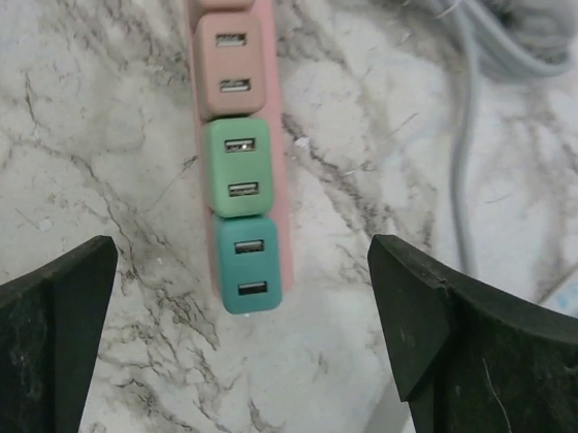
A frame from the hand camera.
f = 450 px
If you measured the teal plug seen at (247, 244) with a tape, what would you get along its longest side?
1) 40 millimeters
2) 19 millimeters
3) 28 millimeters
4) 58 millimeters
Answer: 1
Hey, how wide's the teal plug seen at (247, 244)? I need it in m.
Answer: 0.026 meters
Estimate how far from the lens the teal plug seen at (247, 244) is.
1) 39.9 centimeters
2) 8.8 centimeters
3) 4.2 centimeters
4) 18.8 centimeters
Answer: 4
